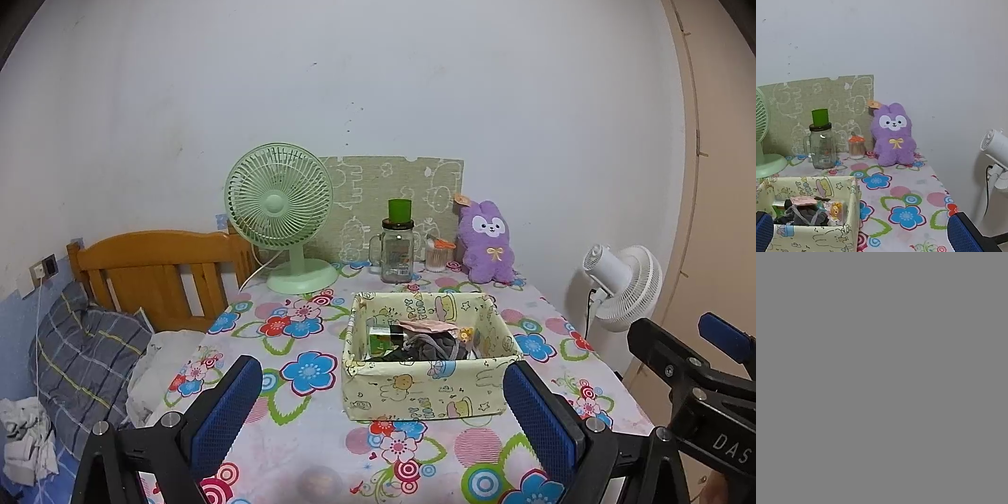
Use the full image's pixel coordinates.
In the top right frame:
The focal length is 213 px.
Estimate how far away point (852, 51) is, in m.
0.680
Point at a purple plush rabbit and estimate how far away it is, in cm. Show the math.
Location: (893, 136)
Endpoints: (874, 139), (911, 132)
Span in the image = sqrt((911 - 874)^2 + (139 - 132)^2) = 38 px
True span ≈ 12.5 cm
Distance from the camera = focal length * true span / span in the image = 213 * 12.5 / 38 = 70.1 cm
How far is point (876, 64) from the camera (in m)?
0.699
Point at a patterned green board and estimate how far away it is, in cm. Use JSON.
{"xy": [806, 103], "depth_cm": 74.6}
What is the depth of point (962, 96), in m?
0.742
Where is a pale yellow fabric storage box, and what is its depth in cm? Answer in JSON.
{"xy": [813, 244], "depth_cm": 28.9}
